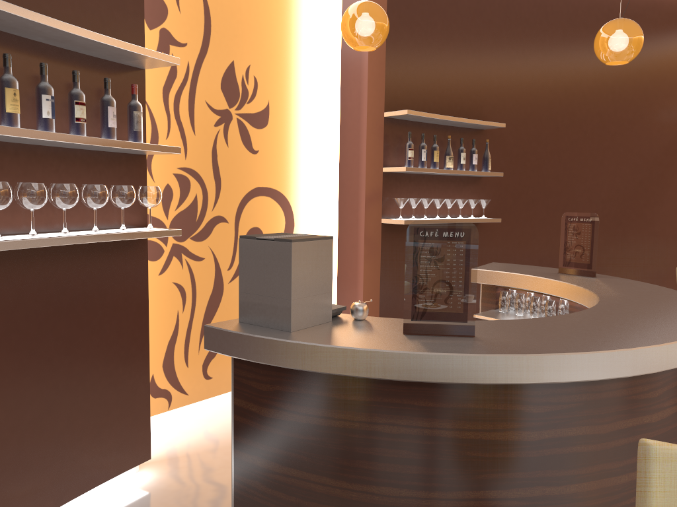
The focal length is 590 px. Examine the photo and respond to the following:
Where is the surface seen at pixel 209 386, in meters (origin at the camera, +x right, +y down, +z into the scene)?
(-1.00, 1.04, 4.58)

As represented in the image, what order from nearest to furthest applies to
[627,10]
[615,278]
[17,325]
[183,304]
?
[17,325] → [615,278] → [183,304] → [627,10]

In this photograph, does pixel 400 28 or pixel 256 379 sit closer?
pixel 256 379

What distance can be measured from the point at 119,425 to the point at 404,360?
6.24 ft

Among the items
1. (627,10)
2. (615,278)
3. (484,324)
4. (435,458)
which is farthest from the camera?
(627,10)

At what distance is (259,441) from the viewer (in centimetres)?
218

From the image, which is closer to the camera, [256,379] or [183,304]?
[256,379]

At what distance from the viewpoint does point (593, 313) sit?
2577 mm

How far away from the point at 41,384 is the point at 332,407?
1.47m

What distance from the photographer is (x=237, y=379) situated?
223cm

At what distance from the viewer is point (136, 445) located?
3.20 meters

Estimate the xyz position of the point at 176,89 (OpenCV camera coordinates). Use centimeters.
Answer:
(-114, -116, 414)

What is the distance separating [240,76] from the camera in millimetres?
4575

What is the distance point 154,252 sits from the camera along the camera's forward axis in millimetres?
4107

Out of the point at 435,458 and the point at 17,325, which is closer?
the point at 435,458

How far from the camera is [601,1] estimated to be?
6.06 meters

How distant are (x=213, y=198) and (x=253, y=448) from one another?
262 cm

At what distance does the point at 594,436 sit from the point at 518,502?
0.35 m

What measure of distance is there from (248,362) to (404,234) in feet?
10.1

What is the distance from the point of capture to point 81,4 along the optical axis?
273 centimetres

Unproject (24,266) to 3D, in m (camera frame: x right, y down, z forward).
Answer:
(-1.36, 0.06, 2.54)

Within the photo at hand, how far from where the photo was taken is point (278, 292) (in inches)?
85.0

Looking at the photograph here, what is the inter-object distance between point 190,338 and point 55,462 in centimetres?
169
